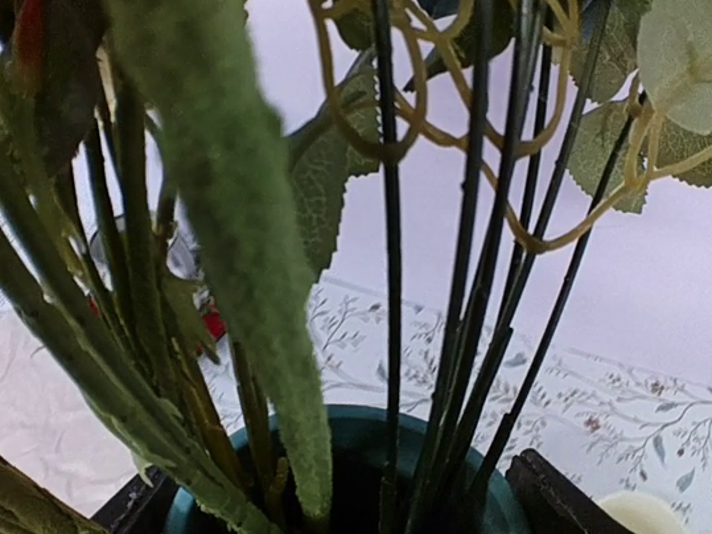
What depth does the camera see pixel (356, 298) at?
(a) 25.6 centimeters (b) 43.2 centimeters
(b) 43.2 centimeters
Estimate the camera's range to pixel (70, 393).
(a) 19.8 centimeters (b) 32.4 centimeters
(b) 32.4 centimeters
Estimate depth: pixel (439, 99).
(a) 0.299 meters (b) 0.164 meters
(a) 0.299 meters
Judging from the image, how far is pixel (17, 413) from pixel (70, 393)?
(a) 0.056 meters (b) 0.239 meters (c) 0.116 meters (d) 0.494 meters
(a) 0.056 meters
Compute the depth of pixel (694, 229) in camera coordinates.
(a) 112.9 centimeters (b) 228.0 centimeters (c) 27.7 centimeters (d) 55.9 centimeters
(c) 27.7 centimeters
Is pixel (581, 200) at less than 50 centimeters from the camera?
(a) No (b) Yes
(b) Yes
